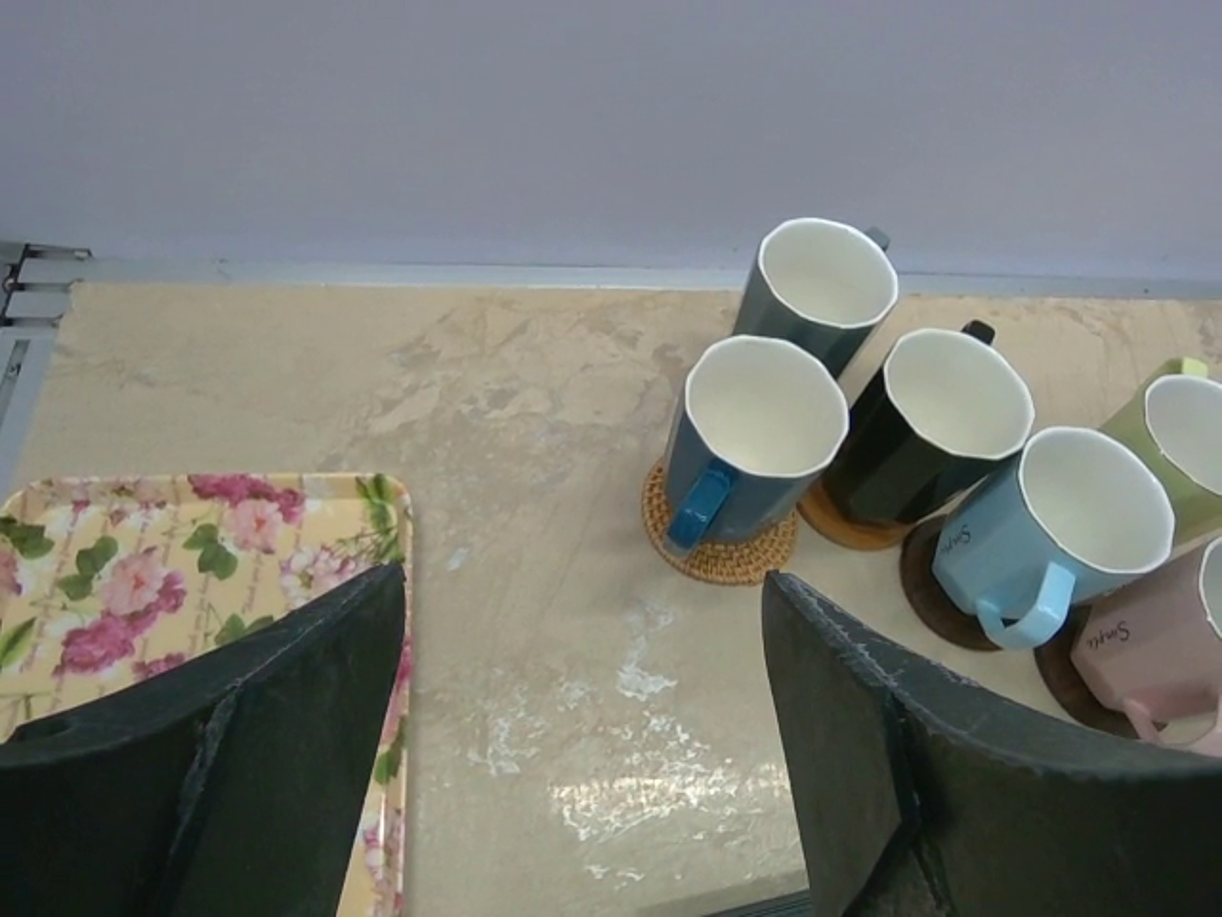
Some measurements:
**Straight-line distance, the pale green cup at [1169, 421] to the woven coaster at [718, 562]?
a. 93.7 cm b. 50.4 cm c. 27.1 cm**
c

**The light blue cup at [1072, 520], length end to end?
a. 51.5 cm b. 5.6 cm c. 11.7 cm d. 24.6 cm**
c

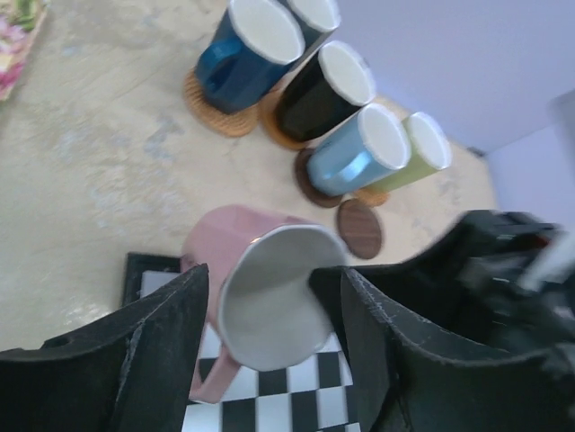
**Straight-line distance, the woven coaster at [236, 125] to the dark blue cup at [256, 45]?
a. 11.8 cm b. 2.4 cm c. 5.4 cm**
a

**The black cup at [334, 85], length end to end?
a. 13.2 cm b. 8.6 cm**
a

